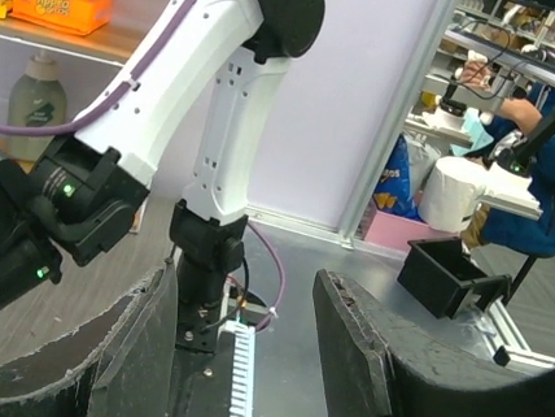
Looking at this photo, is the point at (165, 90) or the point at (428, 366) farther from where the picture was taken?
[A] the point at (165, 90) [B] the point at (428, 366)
A
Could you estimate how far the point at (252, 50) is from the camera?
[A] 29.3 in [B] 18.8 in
B
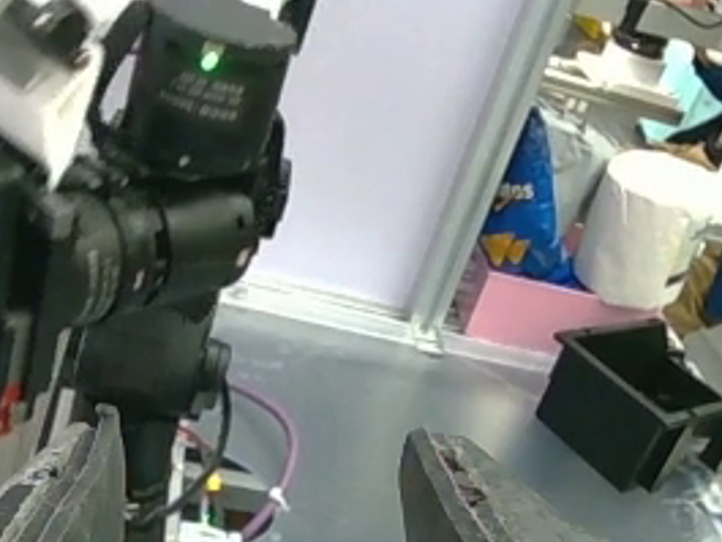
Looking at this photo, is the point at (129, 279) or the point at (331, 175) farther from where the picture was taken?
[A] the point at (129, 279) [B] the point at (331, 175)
B
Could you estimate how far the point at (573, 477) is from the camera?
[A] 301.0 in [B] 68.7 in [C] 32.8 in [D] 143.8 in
C
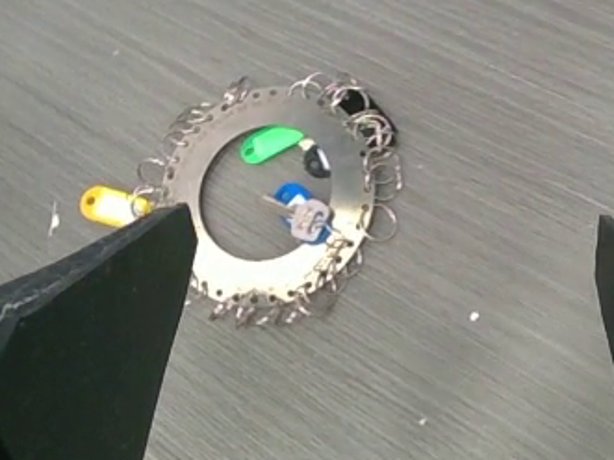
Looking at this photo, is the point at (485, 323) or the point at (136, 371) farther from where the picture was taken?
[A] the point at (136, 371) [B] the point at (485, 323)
B
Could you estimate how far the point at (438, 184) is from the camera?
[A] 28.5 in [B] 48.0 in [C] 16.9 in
C
